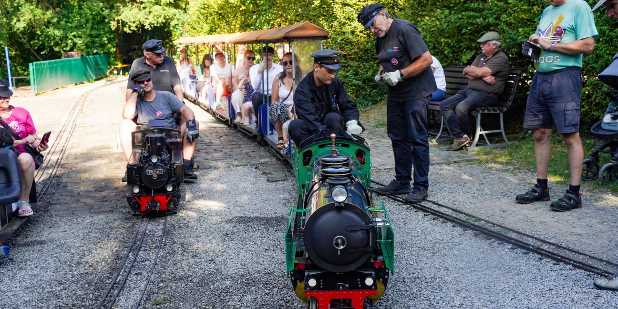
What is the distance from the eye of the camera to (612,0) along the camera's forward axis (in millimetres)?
4230

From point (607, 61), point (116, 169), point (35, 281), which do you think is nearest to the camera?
point (35, 281)

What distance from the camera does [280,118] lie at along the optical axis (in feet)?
28.6

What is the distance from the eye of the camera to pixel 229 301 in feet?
13.4

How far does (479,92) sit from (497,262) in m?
4.78

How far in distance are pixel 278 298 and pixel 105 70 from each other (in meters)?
35.6

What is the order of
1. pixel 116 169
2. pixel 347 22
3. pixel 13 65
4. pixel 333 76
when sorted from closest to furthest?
pixel 333 76, pixel 116 169, pixel 347 22, pixel 13 65

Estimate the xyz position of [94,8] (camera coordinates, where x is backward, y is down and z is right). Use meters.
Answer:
(-35.00, -9.11, -13.40)

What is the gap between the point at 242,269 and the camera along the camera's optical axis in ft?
15.3

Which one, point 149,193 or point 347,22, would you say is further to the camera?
point 347,22

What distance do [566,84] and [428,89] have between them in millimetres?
1403

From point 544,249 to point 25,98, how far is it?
23.3 m

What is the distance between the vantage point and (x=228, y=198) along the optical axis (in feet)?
22.4

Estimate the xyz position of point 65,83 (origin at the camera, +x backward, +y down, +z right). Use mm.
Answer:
(-29547, -3728, -12815)

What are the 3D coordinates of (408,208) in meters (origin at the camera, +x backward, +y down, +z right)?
(-6.08, 0.59, 1.08)

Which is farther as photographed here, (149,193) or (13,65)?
(13,65)

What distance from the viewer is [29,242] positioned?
5508 mm

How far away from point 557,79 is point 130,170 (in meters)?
4.50

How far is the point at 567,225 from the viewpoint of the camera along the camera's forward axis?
5.22 metres

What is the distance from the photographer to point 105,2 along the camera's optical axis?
114 ft

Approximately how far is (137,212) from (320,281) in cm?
331

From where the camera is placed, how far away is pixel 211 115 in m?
15.1

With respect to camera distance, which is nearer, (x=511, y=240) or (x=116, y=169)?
(x=511, y=240)
